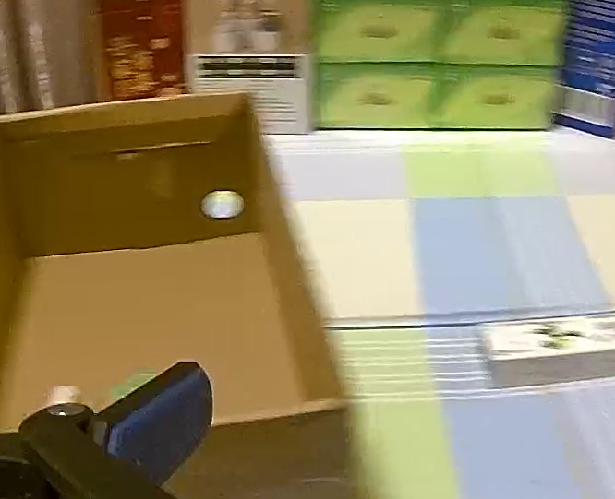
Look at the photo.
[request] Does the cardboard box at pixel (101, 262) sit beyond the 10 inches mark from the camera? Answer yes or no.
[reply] Yes
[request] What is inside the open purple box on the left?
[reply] The open box on the left is brown, and it has a few small items in it, including something green.
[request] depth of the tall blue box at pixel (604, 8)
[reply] The estimated depth of the tall blue box at pixel (604, 8) from the camera is 25.8 inches.
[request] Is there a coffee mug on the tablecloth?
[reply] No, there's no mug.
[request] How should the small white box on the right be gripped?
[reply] Grip it gently across its narrow sides so the carton isn't crushed.
